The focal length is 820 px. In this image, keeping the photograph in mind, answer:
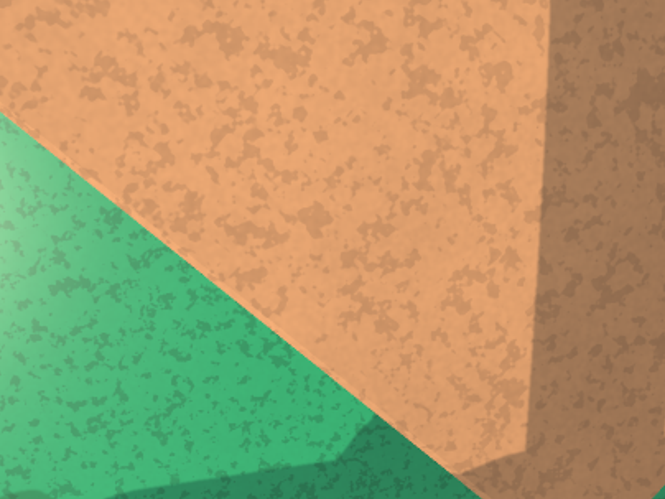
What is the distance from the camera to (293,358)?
105 mm

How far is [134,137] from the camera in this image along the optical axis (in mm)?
72

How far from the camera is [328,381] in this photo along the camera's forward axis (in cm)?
10.6

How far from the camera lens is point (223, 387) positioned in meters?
0.104

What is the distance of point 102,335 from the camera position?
9.9 cm

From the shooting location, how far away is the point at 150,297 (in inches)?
3.89

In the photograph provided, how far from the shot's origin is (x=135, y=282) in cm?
9.8
